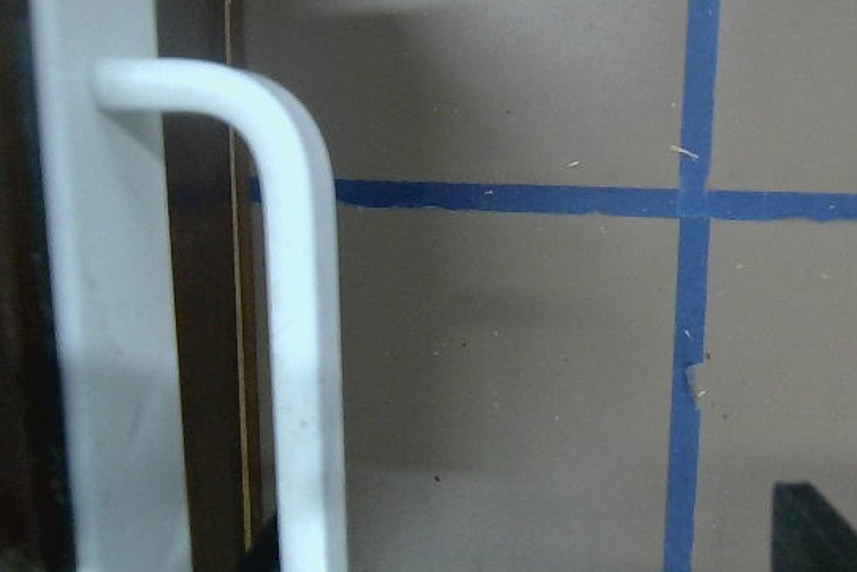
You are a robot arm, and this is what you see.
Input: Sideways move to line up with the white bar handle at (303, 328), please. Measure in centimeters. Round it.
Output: Left by 4 centimeters
